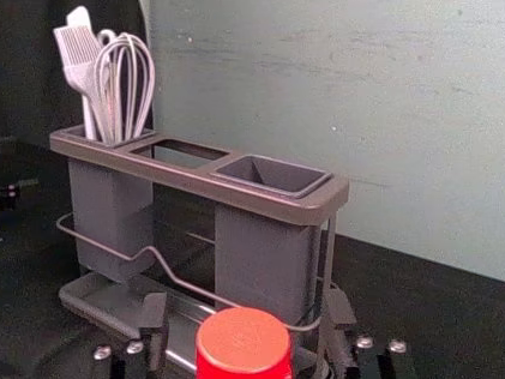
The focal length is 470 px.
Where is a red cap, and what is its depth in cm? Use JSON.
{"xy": [244, 356], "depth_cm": 13.5}
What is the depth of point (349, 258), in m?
0.518
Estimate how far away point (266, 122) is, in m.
0.930
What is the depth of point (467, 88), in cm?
71.5
